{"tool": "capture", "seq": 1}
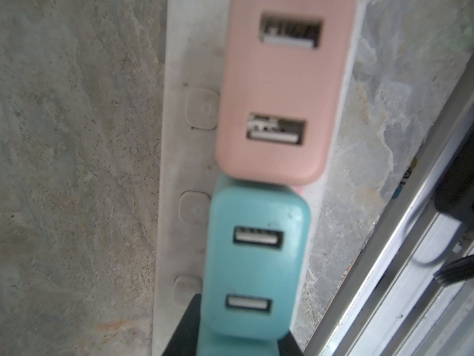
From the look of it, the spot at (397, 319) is 14.0 centimeters from the camera.
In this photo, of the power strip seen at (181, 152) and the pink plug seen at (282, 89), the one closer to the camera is the pink plug.
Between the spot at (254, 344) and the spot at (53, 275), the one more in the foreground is the spot at (254, 344).
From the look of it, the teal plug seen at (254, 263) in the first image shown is 5.2 centimeters from the camera.
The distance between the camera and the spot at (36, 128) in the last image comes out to 11.9 centimeters.
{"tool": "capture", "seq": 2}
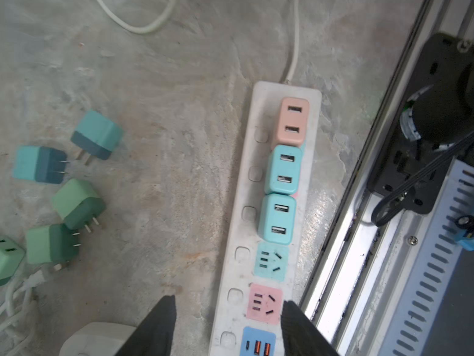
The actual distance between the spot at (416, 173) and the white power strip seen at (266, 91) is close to 18.5 centimeters.
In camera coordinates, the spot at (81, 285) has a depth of 24.8 centimeters.
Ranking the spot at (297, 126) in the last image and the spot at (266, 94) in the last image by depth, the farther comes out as the spot at (266, 94) in the last image.
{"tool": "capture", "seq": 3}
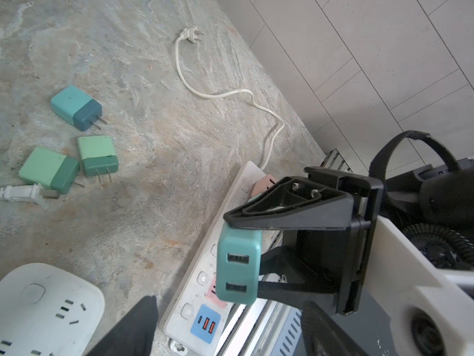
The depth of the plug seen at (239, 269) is 11.9 centimeters.
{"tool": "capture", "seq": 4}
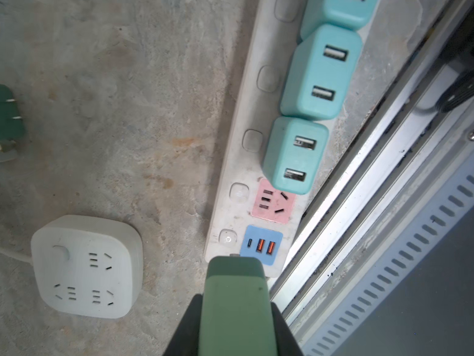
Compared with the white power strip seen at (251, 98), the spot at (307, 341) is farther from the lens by 9.5 centimeters.
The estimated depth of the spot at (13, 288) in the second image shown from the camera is 22.2 centimeters.
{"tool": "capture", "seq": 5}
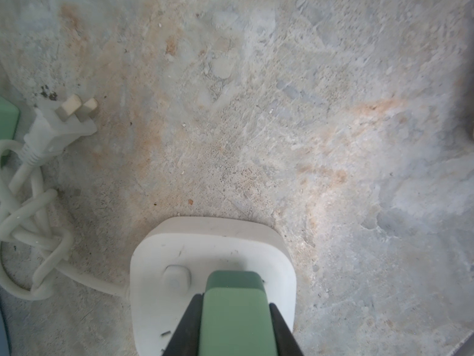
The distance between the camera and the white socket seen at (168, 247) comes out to 10.9 centimeters.
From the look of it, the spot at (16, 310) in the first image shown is 14.0 centimeters from the camera.
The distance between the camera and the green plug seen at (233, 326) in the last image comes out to 6.6 centimeters.
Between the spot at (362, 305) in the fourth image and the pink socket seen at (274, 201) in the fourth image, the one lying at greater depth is the spot at (362, 305) in the fourth image.
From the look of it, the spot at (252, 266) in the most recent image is 10.9 centimeters from the camera.
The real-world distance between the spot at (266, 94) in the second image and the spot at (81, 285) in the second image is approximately 31.7 centimeters.
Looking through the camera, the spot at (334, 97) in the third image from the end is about 62.3 centimeters away.
